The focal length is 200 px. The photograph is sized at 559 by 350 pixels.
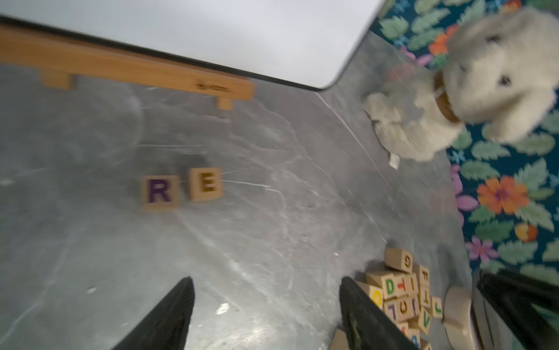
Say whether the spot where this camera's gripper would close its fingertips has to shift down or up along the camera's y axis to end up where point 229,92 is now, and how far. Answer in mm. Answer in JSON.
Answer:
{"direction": "up", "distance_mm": 133}

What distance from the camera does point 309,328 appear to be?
0.253 metres

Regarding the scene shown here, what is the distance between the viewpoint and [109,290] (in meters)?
0.171

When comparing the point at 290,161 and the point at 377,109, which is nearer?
the point at 290,161

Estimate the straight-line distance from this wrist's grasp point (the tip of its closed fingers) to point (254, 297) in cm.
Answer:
15.7

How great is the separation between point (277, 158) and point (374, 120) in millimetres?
255

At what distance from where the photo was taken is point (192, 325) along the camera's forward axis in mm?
69

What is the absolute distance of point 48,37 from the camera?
0.454ft

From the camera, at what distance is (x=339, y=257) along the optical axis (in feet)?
0.980

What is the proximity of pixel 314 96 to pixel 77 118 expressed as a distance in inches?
12.30

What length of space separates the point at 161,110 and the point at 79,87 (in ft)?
0.229

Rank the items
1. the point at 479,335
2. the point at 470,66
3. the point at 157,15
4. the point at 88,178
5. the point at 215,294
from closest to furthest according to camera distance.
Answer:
1. the point at 157,15
2. the point at 88,178
3. the point at 215,294
4. the point at 470,66
5. the point at 479,335

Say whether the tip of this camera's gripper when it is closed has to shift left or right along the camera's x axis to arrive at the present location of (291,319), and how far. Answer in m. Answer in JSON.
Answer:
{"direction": "right", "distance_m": 0.027}

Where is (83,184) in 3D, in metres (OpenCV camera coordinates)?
(-0.168, 0.007, 0.177)

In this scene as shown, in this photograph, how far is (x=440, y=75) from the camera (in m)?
0.299

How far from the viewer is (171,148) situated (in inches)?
8.53

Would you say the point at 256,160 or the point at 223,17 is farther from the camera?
the point at 256,160

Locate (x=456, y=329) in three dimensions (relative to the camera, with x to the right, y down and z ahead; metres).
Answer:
(0.361, 0.277, 0.377)

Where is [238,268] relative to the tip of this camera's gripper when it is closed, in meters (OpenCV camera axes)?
(-0.037, 0.049, 0.131)

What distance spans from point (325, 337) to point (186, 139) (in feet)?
0.979

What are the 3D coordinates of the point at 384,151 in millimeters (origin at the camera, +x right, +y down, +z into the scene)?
(240, -48, 410)

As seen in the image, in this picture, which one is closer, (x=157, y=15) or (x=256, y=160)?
(x=157, y=15)

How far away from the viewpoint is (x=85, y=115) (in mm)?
187

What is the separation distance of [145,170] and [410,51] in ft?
2.340

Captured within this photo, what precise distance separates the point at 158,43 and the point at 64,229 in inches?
6.69

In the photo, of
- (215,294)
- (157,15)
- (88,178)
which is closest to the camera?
(157,15)

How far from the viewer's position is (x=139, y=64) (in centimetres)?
16.3
